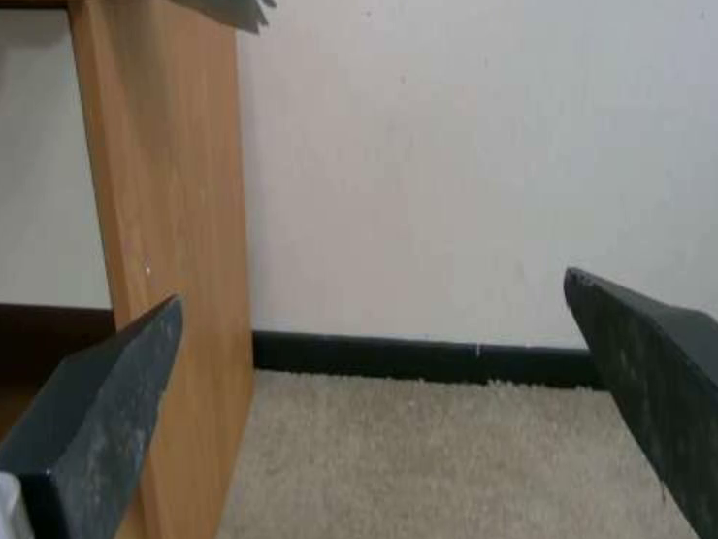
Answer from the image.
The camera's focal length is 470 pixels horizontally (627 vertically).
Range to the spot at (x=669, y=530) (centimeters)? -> Close to 61.6 centimeters.
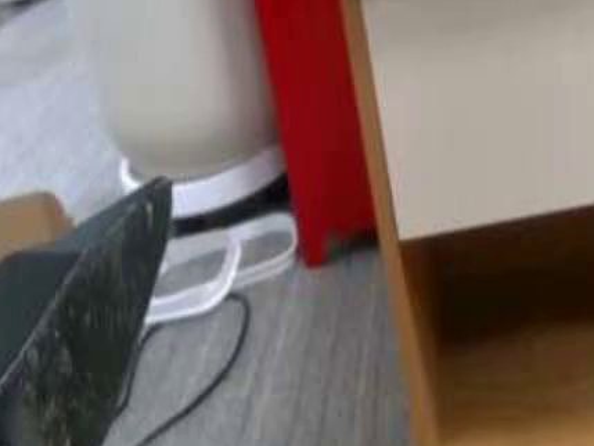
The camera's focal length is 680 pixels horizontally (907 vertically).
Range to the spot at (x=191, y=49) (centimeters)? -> Close to 107.1 centimeters.
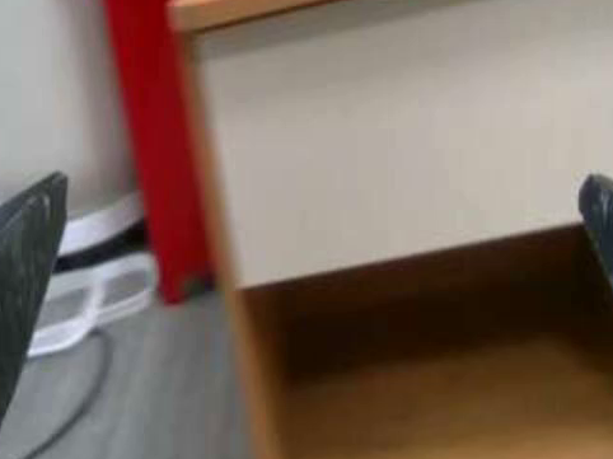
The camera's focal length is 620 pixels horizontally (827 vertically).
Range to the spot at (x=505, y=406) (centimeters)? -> Close to 64.3 centimeters.
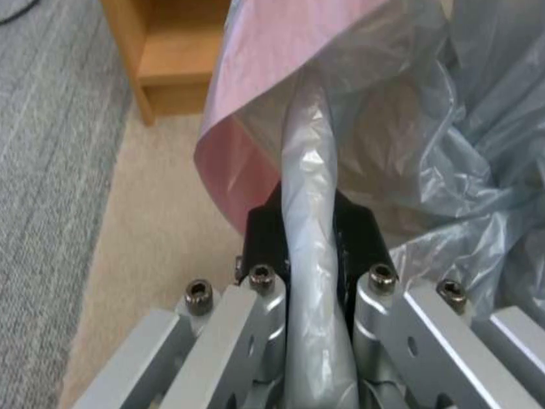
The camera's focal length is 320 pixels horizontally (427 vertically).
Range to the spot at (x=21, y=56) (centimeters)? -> Close to 57.8 centimeters.
